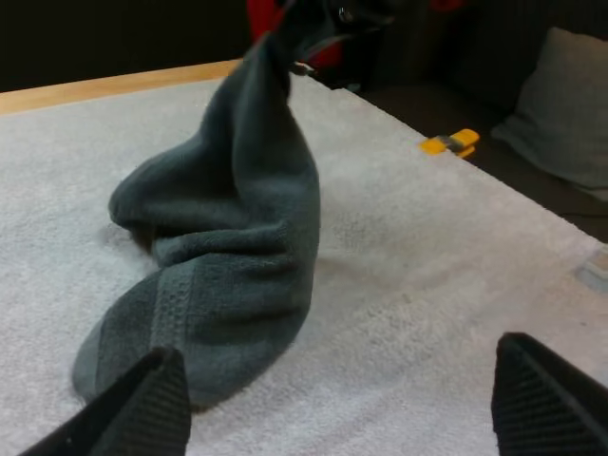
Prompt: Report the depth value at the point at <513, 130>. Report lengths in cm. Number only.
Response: 139.0

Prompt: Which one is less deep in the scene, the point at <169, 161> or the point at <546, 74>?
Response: point at <169, 161>

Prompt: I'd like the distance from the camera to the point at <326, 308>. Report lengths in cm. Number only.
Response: 49.0

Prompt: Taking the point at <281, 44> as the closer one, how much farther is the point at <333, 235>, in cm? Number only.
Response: 21.8

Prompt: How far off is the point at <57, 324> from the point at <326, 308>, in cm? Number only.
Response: 20.8

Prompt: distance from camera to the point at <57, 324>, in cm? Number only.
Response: 42.5

